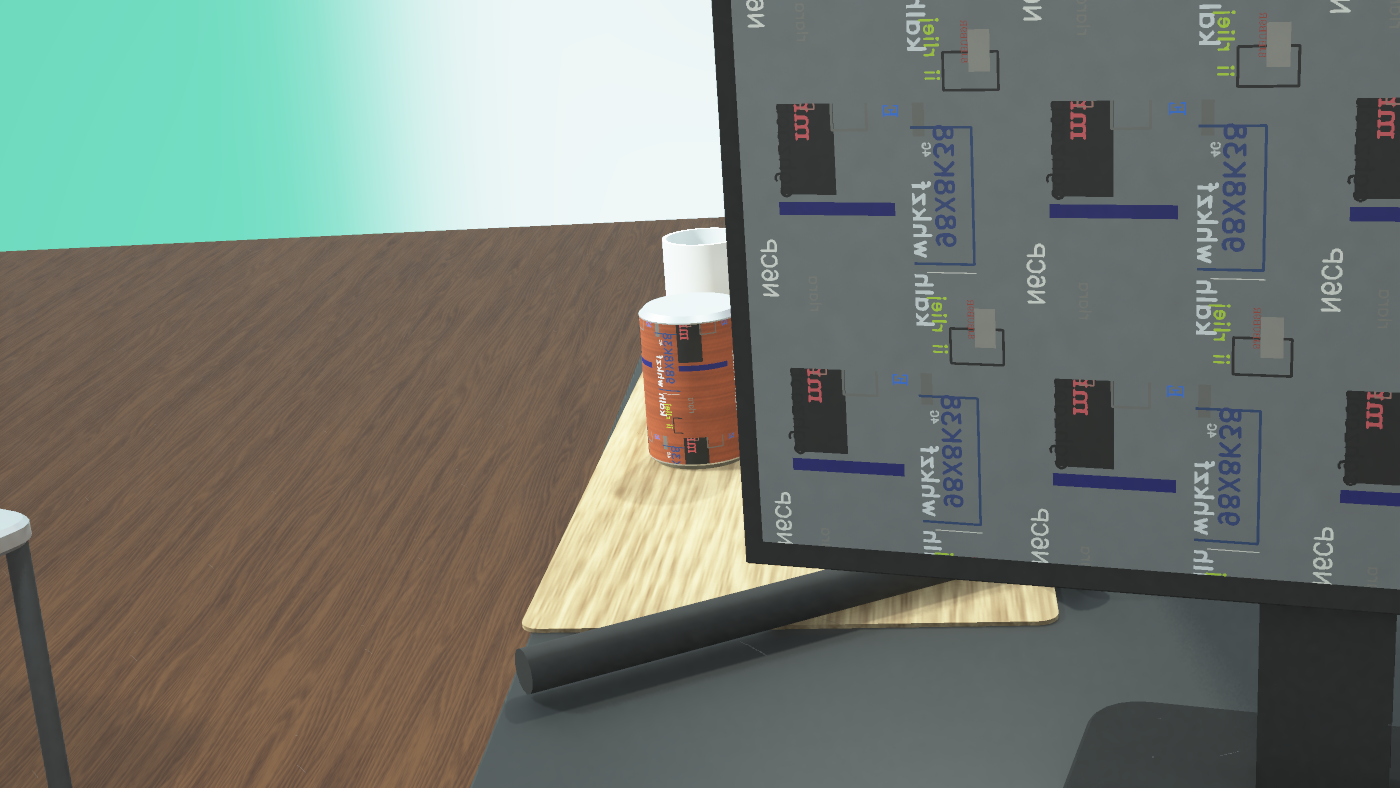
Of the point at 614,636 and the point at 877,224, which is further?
the point at 614,636

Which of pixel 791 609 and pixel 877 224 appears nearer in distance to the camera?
pixel 877 224

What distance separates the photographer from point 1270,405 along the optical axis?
0.781 meters

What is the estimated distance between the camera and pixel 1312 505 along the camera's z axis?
2.583 ft

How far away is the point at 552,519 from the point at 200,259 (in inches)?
108.98

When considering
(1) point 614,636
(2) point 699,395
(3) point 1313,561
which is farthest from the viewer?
(2) point 699,395

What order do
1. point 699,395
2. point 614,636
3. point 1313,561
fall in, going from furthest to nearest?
point 699,395
point 614,636
point 1313,561

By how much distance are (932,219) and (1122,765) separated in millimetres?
269

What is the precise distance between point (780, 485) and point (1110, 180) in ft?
0.673

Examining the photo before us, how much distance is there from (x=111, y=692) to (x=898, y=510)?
228.1 centimetres

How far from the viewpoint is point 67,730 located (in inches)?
108.79

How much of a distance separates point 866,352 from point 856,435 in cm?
3.9

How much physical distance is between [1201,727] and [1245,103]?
0.313 meters

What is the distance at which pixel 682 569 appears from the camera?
1155mm

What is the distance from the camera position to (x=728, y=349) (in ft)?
4.295

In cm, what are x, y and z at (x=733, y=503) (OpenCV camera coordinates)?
(2.2, 7.2, 126.0)

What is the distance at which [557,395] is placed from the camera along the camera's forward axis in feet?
13.832

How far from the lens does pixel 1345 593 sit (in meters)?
0.794

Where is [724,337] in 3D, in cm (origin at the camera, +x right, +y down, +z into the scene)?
(1.7, -3.9, 130.5)

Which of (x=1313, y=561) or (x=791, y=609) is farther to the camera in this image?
(x=791, y=609)

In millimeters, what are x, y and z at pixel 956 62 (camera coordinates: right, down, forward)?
(105, -136, 785)

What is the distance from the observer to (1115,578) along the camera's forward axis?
827mm

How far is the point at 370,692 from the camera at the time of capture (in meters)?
2.819
